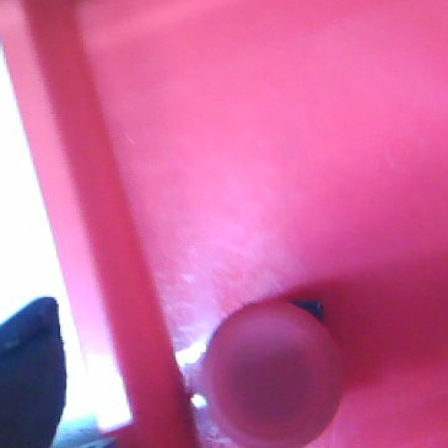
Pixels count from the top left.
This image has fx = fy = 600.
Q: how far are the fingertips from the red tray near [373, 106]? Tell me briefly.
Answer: Distance from the fingertips to the red tray: 148 millimetres.
